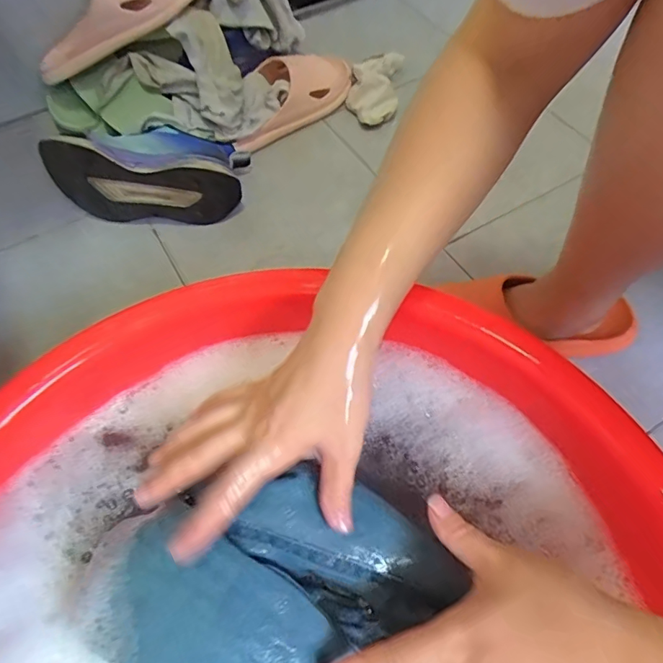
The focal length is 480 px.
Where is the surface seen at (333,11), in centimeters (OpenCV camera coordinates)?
(0.3, -57.2, 86.2)

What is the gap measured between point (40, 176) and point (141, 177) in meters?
0.383

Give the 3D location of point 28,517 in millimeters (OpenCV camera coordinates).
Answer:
(-210, 129, 334)

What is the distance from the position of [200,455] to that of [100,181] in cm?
43.3

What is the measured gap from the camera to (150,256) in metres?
0.620

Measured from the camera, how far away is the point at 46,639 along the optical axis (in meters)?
0.286

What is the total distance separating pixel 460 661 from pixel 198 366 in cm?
26.8

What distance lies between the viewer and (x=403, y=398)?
14.72 inches

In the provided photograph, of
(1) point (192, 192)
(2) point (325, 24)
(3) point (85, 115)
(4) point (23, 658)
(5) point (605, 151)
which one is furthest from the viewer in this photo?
(2) point (325, 24)

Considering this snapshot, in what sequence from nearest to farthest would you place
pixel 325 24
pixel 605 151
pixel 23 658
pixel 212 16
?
pixel 23 658
pixel 605 151
pixel 212 16
pixel 325 24

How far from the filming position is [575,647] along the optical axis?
0.741 feet

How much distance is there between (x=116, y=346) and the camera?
1.194 ft

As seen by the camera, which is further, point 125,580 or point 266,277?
point 266,277

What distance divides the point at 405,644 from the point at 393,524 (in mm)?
69

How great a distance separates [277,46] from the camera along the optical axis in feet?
2.381

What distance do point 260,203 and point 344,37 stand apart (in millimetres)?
423

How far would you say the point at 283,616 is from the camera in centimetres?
27.7

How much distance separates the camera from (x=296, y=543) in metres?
0.303

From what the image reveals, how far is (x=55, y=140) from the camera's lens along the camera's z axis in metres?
0.558

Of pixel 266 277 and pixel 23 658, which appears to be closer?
pixel 23 658

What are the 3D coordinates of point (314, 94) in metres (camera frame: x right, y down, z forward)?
(-0.025, -0.346, 0.705)

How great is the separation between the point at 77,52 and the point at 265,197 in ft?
1.010

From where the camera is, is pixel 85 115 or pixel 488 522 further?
pixel 85 115
